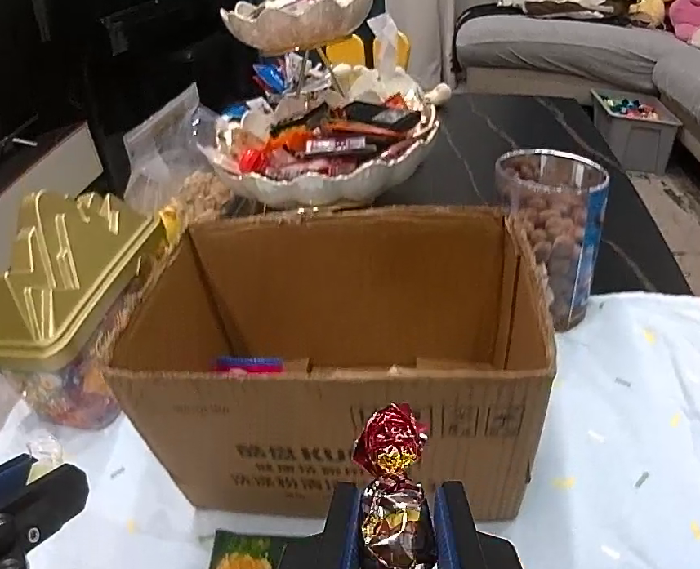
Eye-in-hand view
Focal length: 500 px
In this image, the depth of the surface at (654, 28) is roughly 1.787 metres.
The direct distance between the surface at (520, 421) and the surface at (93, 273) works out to 0.371 metres.
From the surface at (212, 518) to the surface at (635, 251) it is 0.520 metres.
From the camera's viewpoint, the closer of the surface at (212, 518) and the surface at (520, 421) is the surface at (520, 421).
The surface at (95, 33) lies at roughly 1.396 metres from the camera.
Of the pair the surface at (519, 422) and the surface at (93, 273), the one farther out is the surface at (93, 273).
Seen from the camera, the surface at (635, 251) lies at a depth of 0.521 metres.
